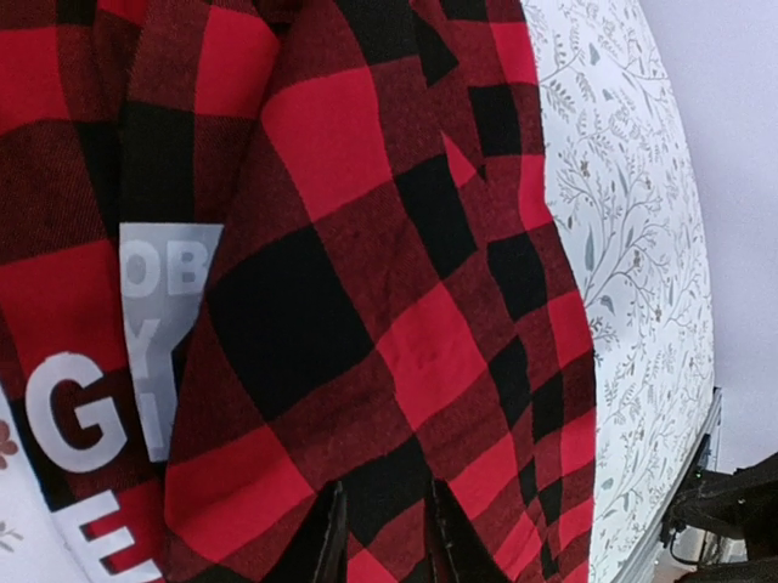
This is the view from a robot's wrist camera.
1. the move, not forward, that aims the claw at the red-and-black buffalo-check long sleeve shirt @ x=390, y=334 (cm)? Use signs: + is right and up.
+0.1, +1.8
2. Find the depth of the red-and-black buffalo-check long sleeve shirt. I need it in cm.
12.8
